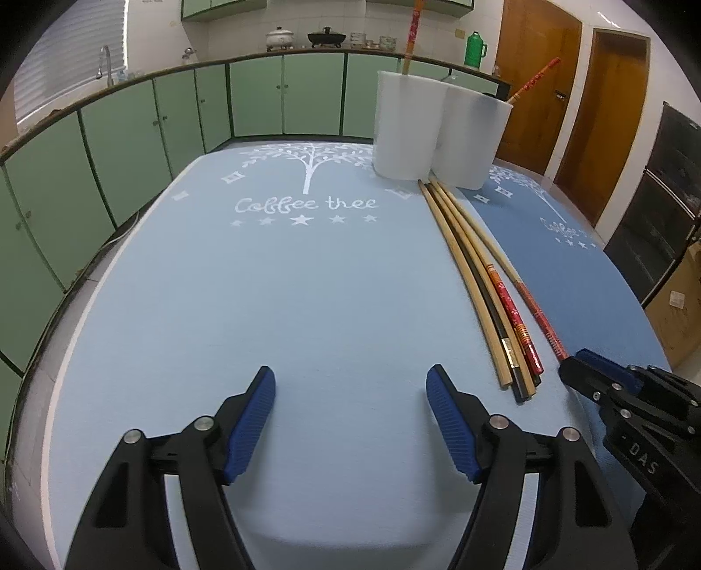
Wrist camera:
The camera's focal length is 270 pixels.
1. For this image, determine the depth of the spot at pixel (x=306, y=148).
Roughly 32.8 centimeters.
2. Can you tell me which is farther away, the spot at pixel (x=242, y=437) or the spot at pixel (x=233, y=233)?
The spot at pixel (x=233, y=233) is further.
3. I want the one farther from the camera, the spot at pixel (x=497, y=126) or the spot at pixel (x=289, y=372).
The farther one is the spot at pixel (x=497, y=126).
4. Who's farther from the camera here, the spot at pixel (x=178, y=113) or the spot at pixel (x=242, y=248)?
The spot at pixel (x=178, y=113) lies farther out.
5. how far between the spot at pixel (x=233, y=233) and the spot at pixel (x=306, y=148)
Around 20.6 centimeters, point to point.
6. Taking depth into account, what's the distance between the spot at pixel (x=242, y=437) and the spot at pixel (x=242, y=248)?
Somewhere around 14.6 centimeters.
